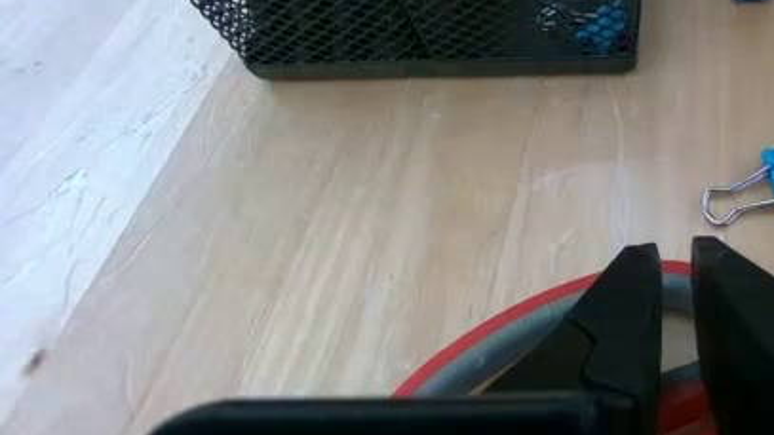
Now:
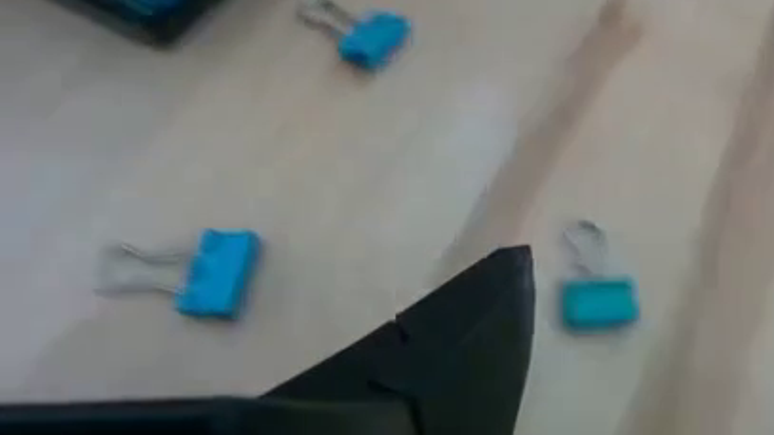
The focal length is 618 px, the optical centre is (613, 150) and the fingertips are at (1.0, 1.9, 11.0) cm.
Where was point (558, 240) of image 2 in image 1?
out of view
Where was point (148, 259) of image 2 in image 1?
[732, 191]
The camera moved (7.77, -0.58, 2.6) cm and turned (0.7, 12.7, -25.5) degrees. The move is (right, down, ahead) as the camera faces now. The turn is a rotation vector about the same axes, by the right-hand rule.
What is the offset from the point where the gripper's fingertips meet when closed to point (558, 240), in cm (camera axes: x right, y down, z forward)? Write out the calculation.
Match in image 1: out of view, so can't triangulate
Depth ≈ 14.3 cm
Right of the camera = (x − centre x) × depth ÷ focal length = (558 − 613) × 14.3 ÷ 618 = -1.3 cm
Down from the camera = (y − centre y) × depth ÷ focal length = (240 − 150) × 14.3 ÷ 618 = 2.1 cm
Offset = (right, down, depth) − fingertips = (-1.3, 2.1, 14.3) − (1.0, 1.9, 11.0) = (-2.3, 0.2, 3.3) cm
Between the fingers? no
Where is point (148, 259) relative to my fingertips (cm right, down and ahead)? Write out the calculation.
Match in image 1: (732, 191)
Lens distortion: small
With the camera's turn undone = (732, 191) rotated by (-0.7, -12.7, 25.5) degrees = (568, 215)
Parallax in x = 568 − 148 = 420 px
Pixels from centre = 568 − 613 = -45 px
Depth = (focal length × move right − pixels from centre × move ahead) ÷ parallax = (618 × 7.77 − (-45) × 2.6) ÷ 420 = (4801.86 − (-117)) ÷ 420 = 4918.86 ÷ 420 = 11.7 cm
Right of the camera = (x − centre x) × depth ÷ focal length = (148 − 613) × 11.7 ÷ 618 = -8.8 cm
Down from the camera = (y − centre y) × depth ÷ focal length = (259 − 150) × 11.7 ÷ 618 = 2.1 cm
Offset = (right, down, depth) − fingertips = (-8.8, 2.1, 11.7) − (1.0, 1.9, 11.0) = (-9.8, 0.2, 0.7) cm
Between the fingers? no
